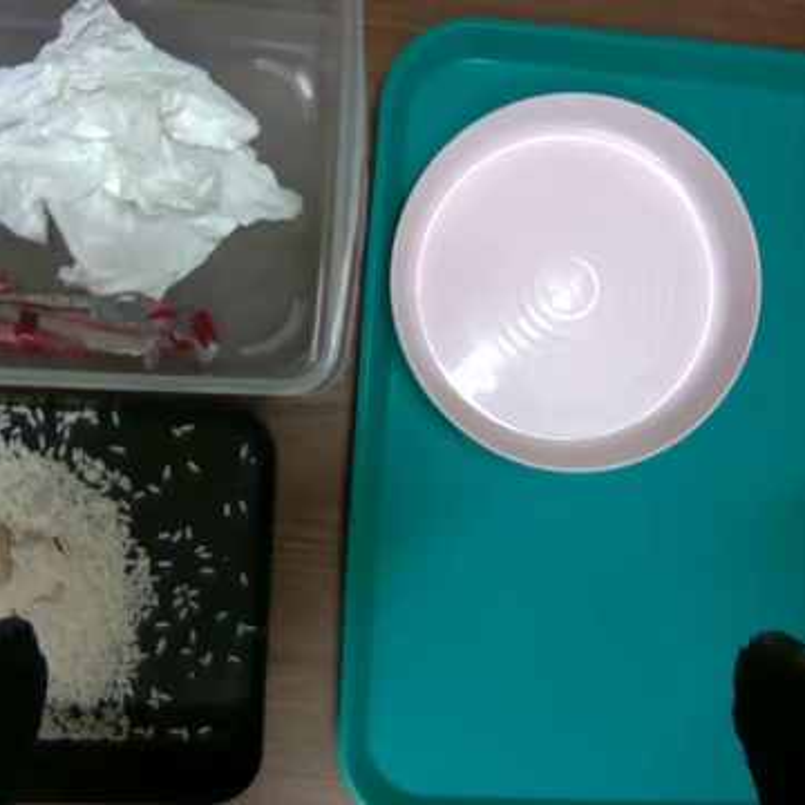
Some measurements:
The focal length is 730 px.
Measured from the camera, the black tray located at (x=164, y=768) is 365mm away.
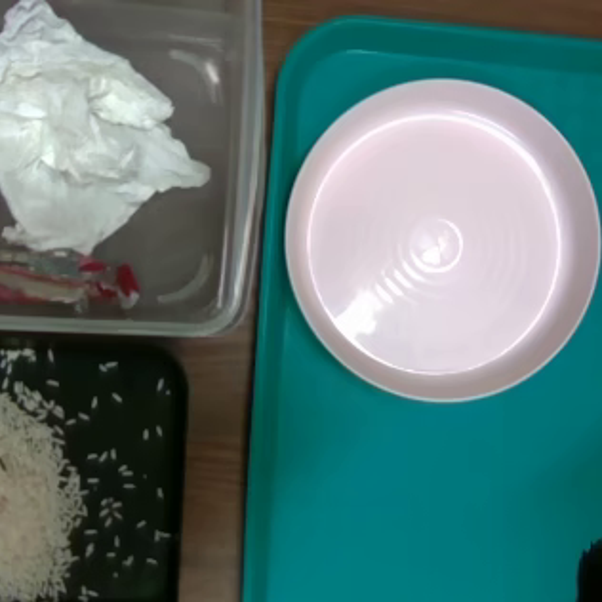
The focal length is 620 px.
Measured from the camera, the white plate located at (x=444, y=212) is 377mm away.
